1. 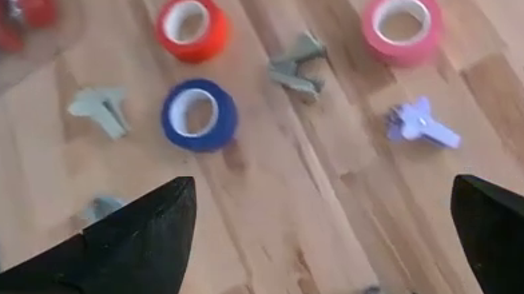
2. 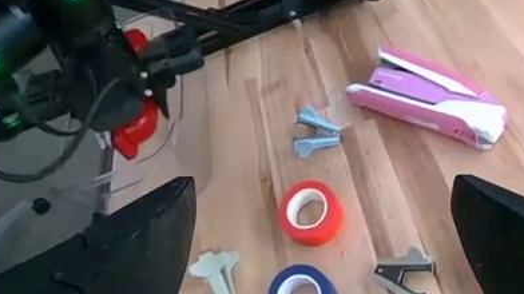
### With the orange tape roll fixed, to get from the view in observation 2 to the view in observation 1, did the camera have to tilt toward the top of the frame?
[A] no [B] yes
A

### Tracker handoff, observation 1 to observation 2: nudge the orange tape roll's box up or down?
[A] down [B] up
A

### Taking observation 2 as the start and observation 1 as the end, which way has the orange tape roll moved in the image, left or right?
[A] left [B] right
A

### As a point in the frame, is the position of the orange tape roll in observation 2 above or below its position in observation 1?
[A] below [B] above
A

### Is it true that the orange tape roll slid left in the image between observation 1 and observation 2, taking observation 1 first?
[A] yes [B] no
B

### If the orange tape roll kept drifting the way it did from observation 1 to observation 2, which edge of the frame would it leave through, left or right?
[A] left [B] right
B

